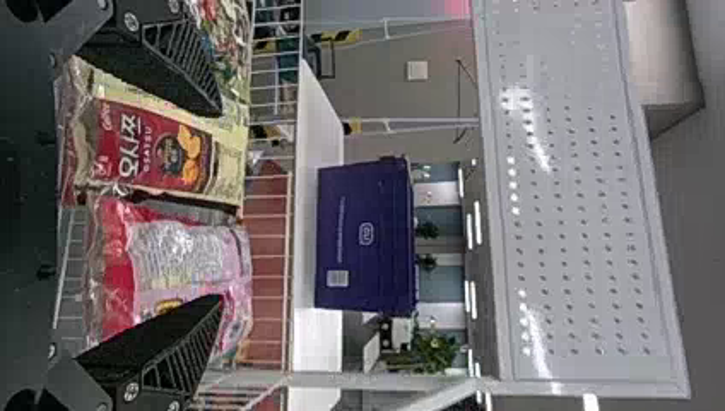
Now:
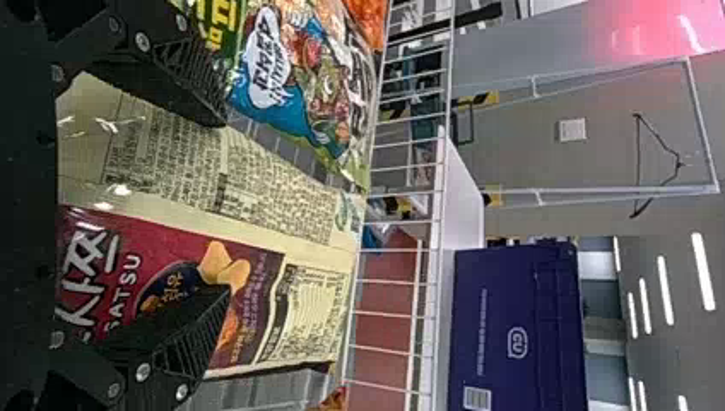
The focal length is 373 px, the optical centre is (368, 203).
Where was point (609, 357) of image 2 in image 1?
[452, 266]
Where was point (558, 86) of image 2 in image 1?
[406, 30]
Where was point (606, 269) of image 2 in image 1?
[452, 195]
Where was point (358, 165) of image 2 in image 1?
[242, 85]
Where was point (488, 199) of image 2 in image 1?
[348, 128]
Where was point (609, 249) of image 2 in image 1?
[455, 178]
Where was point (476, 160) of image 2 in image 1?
[338, 94]
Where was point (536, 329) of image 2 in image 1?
[379, 223]
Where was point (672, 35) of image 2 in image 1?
out of view
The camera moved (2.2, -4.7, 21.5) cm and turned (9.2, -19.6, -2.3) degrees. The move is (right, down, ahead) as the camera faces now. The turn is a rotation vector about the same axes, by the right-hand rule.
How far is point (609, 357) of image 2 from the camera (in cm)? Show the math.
Match in image 1: (452, 266)
Lens distortion: small
Without the rotation = (452, 266) rotated by (-9.2, 19.6, 2.3) degrees = (607, 353)
Parallax in y = 353 − 357 = -4 px, too small to triangulate
Estimated depth ≈ 710.9 cm
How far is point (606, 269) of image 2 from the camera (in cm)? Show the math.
Match in image 1: (452, 195)
Lens distortion: small
Without the rotation = (452, 195) rotated by (-9.2, 19.6, 2.3) degrees = (605, 266)
Parallax in y = 266 − 269 = -3 px, too small to triangulate
Estimated depth ≈ 677.1 cm
